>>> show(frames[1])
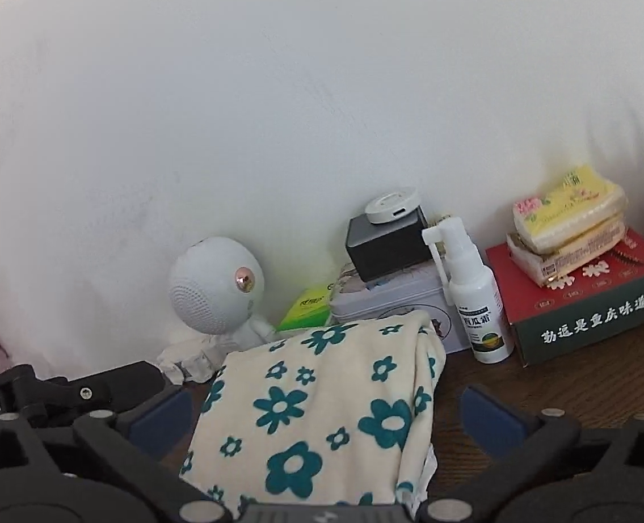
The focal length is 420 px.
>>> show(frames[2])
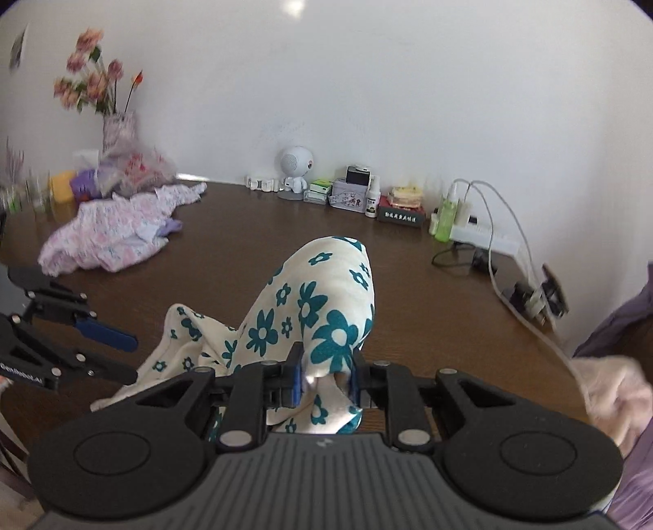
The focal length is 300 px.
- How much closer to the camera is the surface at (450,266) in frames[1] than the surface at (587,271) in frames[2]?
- 0.425 m.
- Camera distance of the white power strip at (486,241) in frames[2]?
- 0.618 m.
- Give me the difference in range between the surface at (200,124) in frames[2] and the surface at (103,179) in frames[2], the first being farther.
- 0.133 m.
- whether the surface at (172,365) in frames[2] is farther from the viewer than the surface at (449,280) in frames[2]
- No.
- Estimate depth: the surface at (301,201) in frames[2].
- 0.746 m.
